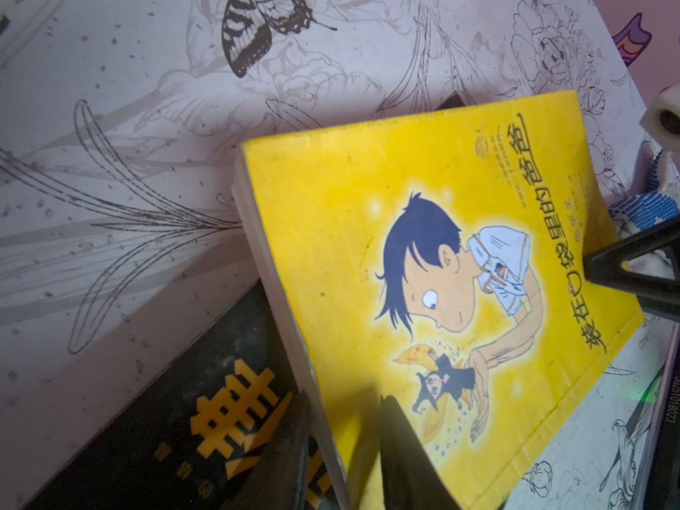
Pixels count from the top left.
Input: Estimate the real-world distance between the spot at (434, 94) and the spot at (533, 281).
[A] 61 millimeters
[B] 124 millimeters
[C] 250 millimeters
Output: [B]
Input: How far back from the lens is the spot at (658, 359)?
[A] 260 millimeters
[B] 156 millimeters
[C] 93 millimeters
[D] 56 millimeters
Output: [A]
Input: So how far is the spot at (34, 457) from the spot at (440, 412)?
[A] 17 millimeters
[B] 33 millimeters
[C] 133 millimeters
[D] 67 millimeters
Output: [C]
Input: The spot at (434, 94) closer than the spot at (533, 281)?
[A] Yes
[B] No
Output: [B]
Input: Report the depth value at the spot at (199, 453).
[A] 39 millimeters
[B] 80 millimeters
Output: [B]
Input: How do the spot at (34, 457) and the spot at (672, 239) compare, which is closer to the camera?
[A] the spot at (34, 457)
[B] the spot at (672, 239)
Output: [A]
Input: How far is the spot at (672, 239) from the spot at (199, 453)?
[A] 502 millimeters
[B] 229 millimeters
Output: [B]
